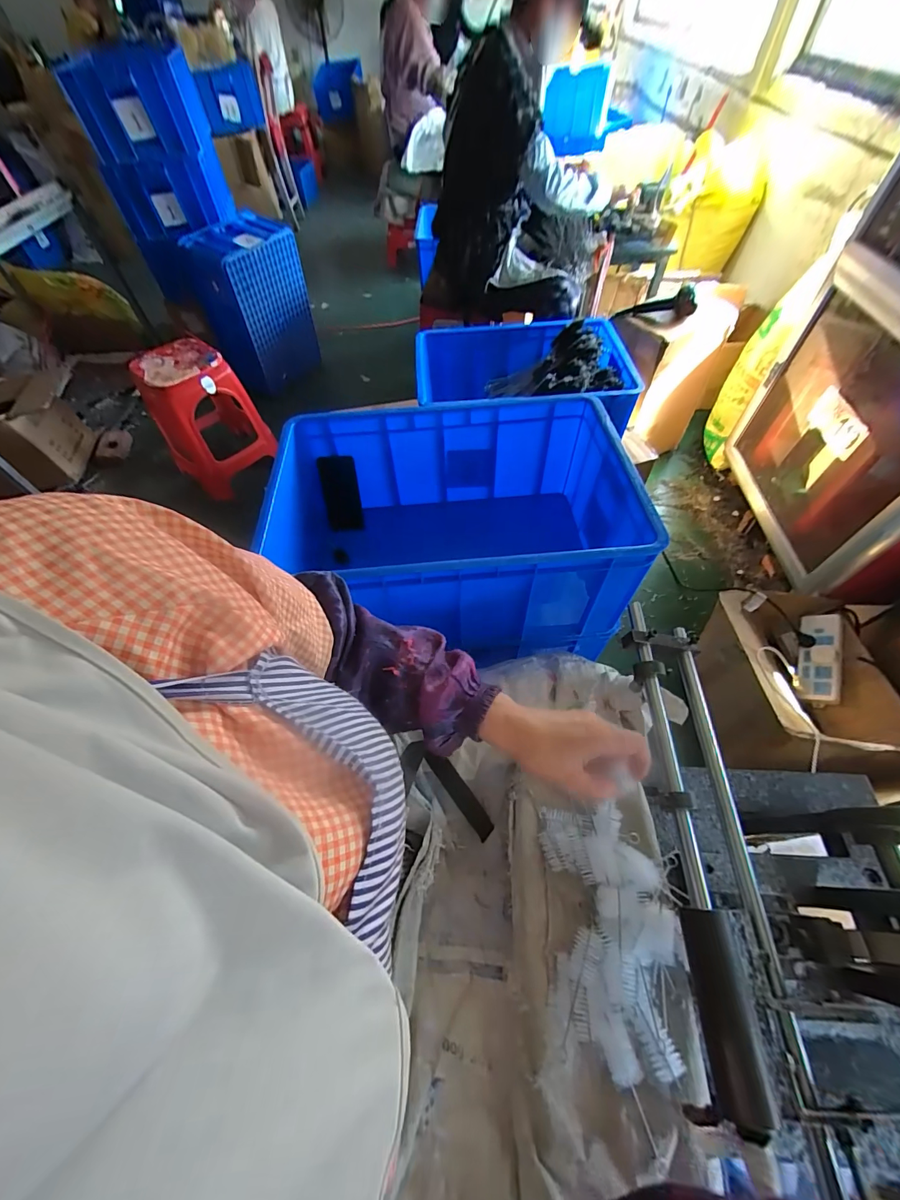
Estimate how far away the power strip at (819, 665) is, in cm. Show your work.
Edges: (819, 614), (818, 706)
Physical size ≈ 22.2 cm
Size in pixels = √((819 - 818)² + (706 - 614)²) = 92 px
Focal length ≈ 410 px
Depth = focal length · physical size / size in pixels = 410 · 22.2 / 92 = 98.9 cm
